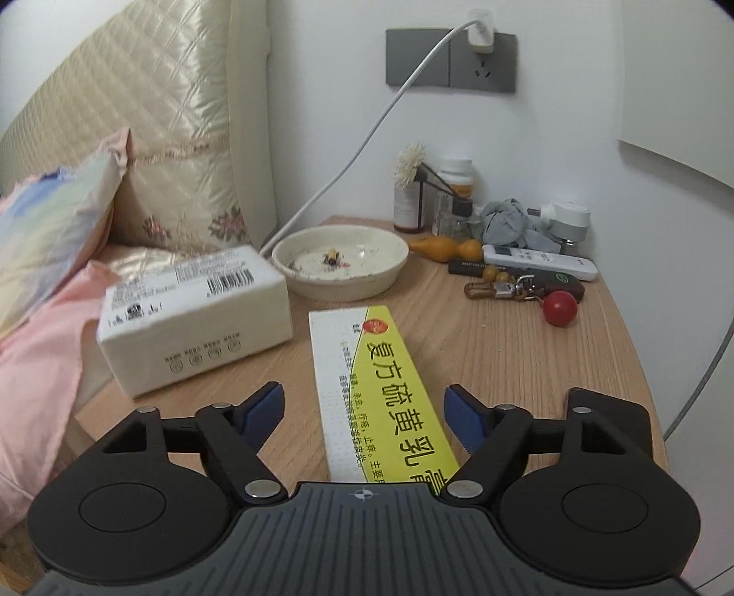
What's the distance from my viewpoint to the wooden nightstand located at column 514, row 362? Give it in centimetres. Roughly 23.1 cm.
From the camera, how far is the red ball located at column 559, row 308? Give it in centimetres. Roughly 26.1 cm.
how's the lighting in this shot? it's fairly soft and even indoor light, a bit dull but clear enough to see everything.
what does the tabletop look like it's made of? light wood or wood laminate
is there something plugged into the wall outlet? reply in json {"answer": "yes"}
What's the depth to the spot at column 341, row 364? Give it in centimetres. Roughly 17.5 cm.
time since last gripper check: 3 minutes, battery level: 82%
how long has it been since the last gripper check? it's been 3 minutes since the last gripper check.
